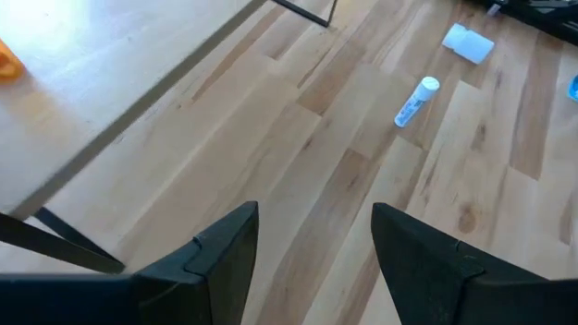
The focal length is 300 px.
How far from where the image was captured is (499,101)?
0.41 meters

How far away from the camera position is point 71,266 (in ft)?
0.86

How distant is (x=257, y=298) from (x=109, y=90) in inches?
8.00

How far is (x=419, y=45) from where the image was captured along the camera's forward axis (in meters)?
0.45

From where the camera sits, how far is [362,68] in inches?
16.16

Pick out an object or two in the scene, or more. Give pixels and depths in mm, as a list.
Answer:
- vial (416, 101): 328 mm

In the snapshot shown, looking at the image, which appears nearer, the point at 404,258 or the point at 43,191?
the point at 404,258

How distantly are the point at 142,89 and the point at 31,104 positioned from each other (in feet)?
0.18

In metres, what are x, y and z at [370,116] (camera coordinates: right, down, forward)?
(0.102, -0.057, 0.374)

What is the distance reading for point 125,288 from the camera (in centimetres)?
3.4

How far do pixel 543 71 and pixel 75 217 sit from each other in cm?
65.0

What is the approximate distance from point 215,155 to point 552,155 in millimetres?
426

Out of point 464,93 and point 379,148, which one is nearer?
point 379,148

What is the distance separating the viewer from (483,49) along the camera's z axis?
422 millimetres

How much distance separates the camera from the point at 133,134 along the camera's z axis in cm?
32.5

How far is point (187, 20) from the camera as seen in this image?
0.668 ft

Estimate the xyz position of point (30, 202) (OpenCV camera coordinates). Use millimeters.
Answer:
(-122, 19, 141)

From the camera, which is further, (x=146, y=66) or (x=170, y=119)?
(x=170, y=119)
